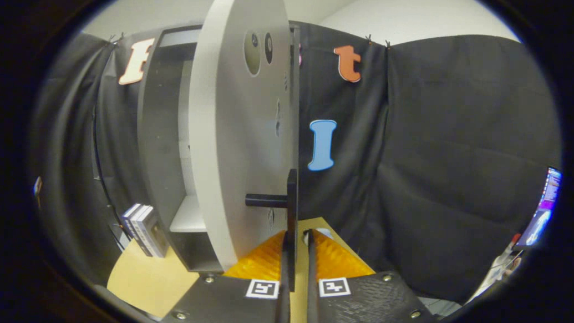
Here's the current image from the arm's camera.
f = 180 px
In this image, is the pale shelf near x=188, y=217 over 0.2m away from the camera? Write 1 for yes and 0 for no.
1

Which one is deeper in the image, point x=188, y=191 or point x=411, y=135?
point x=411, y=135

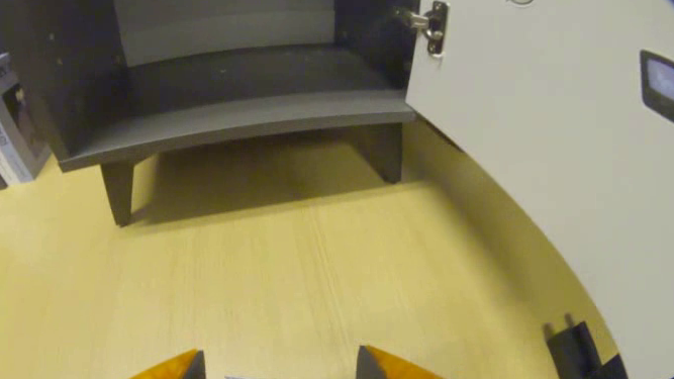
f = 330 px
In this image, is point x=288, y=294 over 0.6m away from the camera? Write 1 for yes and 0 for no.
0

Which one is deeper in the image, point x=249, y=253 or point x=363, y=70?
point x=363, y=70

